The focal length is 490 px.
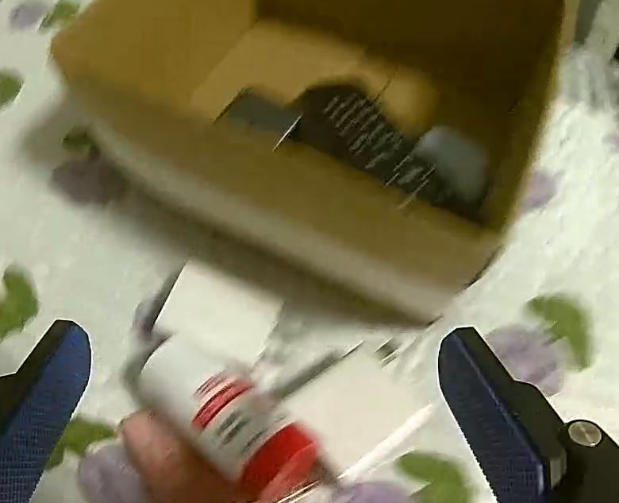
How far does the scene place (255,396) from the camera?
19.1cm

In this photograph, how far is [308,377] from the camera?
0.235 meters

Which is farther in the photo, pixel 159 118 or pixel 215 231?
pixel 215 231

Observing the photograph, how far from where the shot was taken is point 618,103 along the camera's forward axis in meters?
0.329

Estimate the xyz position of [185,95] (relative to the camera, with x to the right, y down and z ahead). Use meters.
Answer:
(-0.083, -0.104, 0.310)

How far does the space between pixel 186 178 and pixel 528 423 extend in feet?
0.585

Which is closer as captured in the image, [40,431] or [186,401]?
[40,431]

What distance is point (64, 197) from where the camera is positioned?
0.888ft

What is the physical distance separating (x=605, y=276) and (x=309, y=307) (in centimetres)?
17.4

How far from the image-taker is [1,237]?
0.808 feet

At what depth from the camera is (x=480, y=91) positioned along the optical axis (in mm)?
316

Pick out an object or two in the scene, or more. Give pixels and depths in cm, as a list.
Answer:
- red cap (280, 462): 16.7 cm
- white card (220, 312): 23.0 cm
- white stick (386, 447): 19.7 cm

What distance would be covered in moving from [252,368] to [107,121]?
0.135m

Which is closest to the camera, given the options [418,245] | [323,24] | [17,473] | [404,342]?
[17,473]

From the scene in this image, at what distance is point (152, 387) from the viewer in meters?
0.195

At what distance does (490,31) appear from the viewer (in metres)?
0.272

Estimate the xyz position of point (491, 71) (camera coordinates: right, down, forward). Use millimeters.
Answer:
(125, -117, 298)

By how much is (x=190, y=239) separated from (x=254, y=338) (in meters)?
0.075
